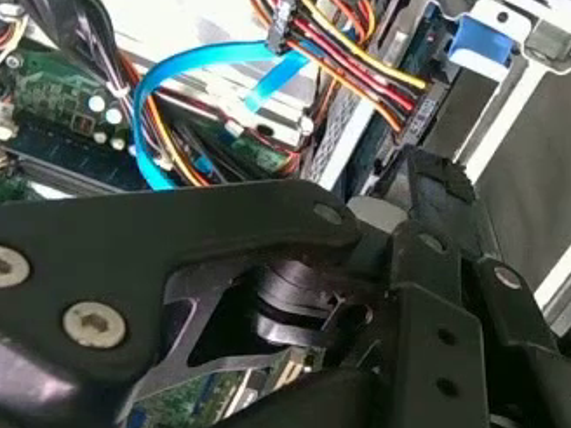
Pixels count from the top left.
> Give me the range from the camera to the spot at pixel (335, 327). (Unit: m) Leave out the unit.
0.111
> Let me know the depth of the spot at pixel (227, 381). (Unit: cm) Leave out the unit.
40.2
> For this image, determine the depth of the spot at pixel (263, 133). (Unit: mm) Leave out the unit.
375
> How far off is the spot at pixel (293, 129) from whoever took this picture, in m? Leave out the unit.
0.377
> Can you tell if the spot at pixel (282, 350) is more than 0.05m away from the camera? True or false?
true
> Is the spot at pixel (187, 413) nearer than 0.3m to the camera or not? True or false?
false
